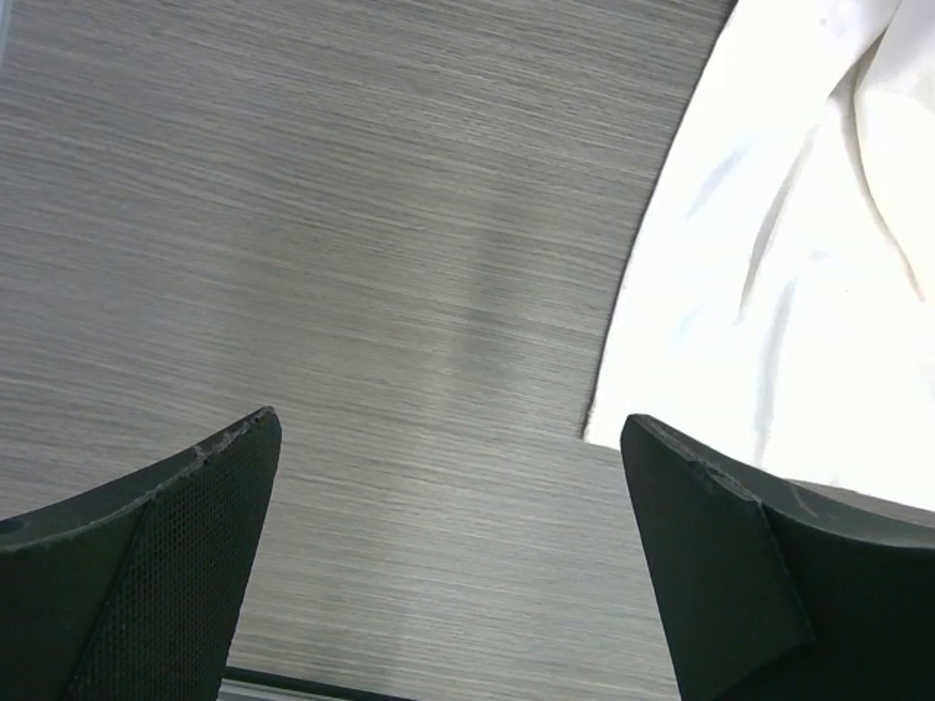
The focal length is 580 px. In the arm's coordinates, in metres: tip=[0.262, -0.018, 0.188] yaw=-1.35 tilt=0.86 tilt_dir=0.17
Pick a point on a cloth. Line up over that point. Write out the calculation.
Cloth: at (770, 332)
Spot straight below the gripper: (441, 381)
Gap right in the picture ≈ 0.192 m
Gap up in the picture ≈ 0.028 m
Picture right, in the arm's axes = (cos(yaw), sin(yaw)) = (cos(-1.35), sin(-1.35)) = (0.219, -0.976)
Picture up, in the arm's axes = (-sin(yaw), cos(yaw)) = (0.976, 0.219)
Move = gap right × picture right + gap up × picture up = 0.192 × (0.219, -0.976) + 0.028 × (0.976, 0.219) = (0.069, -0.181) m
New position = tip + move = (0.262, -0.018) + (0.069, -0.181) = (0.331, -0.199) m
Length of the move = √(0.069² + (-0.181)²) = 0.194 m
Lined up already (within 0.02 m)? 0.194 ≥ 0.02, so no
